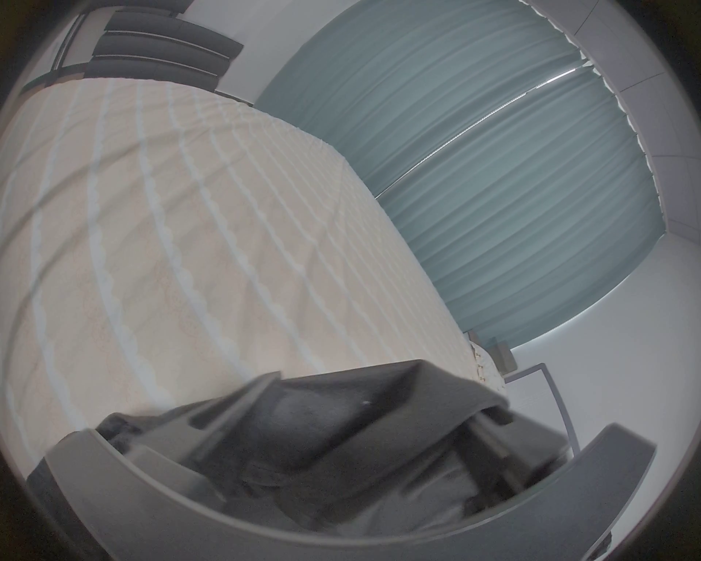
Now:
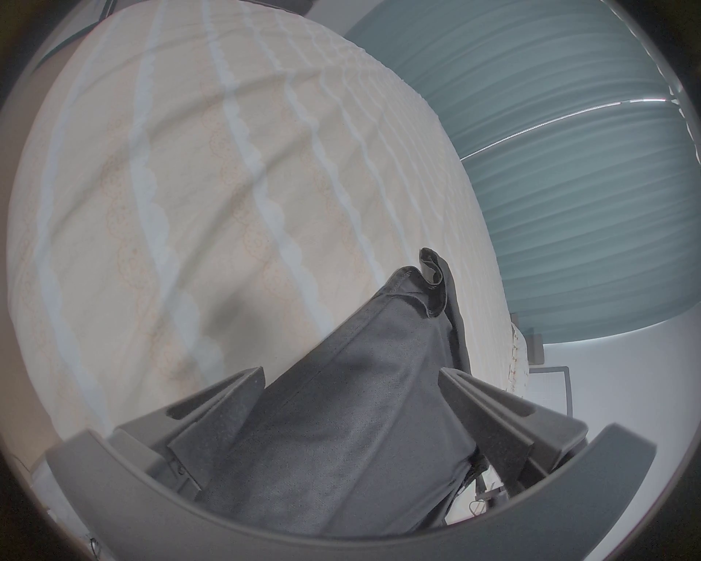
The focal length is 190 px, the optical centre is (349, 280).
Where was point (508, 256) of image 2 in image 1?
[447, 276]
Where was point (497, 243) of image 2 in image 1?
[432, 267]
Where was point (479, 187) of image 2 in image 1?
[401, 217]
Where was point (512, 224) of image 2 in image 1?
[442, 244]
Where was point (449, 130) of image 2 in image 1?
[363, 169]
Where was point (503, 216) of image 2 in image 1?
[431, 239]
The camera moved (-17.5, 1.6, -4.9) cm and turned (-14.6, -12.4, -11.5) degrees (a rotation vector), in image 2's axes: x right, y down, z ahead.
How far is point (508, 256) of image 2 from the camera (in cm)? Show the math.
Match in image 1: (447, 276)
Lens distortion: too large to triangulate
Depth ≈ 117.3 cm
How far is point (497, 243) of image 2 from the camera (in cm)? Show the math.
Match in image 1: (432, 267)
Lens distortion: too large to triangulate
Depth ≈ 119.6 cm
